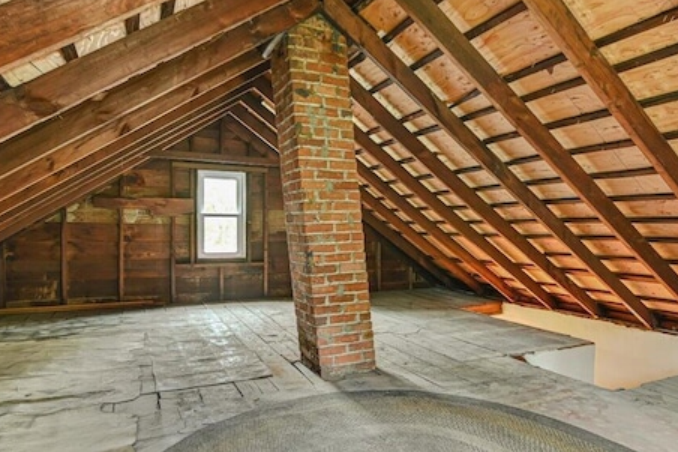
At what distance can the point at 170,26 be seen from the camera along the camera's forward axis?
6.89ft

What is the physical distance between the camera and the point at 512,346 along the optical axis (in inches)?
148

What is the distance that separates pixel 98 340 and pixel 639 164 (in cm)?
505

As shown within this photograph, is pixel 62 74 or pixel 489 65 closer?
pixel 62 74

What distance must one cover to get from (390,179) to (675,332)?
3571mm

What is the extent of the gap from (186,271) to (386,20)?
4926 millimetres

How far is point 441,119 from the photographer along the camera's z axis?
3361 mm

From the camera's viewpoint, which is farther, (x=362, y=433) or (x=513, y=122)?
(x=513, y=122)

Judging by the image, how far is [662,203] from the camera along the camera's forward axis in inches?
120

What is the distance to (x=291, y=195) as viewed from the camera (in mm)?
3057

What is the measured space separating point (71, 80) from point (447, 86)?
2533 millimetres

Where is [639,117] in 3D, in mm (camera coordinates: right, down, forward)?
(1827, -655, 2447)

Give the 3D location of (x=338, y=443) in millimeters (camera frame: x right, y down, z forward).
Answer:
(2, 1042, 2021)

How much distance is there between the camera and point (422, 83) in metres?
3.31

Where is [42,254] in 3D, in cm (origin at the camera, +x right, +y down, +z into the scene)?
(-407, 39, 595)

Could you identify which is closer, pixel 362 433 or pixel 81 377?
pixel 362 433

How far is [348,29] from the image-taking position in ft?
9.92

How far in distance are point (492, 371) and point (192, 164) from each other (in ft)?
17.3

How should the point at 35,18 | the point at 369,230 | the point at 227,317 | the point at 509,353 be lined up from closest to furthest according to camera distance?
the point at 35,18
the point at 509,353
the point at 227,317
the point at 369,230

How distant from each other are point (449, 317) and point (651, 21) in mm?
3816

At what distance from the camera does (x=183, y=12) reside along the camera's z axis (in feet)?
6.98

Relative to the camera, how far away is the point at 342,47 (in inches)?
124

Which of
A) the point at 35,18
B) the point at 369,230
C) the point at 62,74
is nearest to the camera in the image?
the point at 35,18
